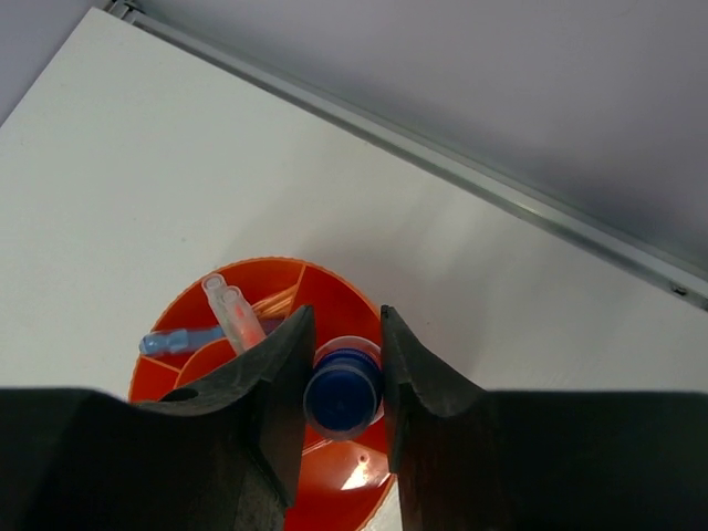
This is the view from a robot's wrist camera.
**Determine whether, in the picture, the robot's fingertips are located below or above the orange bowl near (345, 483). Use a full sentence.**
In the picture, the robot's fingertips are above the orange bowl near (345, 483).

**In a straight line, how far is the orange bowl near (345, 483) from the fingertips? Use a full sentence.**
The straight-line distance between the gripper tips and the orange bowl near (345, 483) is 102 mm.

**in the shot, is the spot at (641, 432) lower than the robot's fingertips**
Yes.

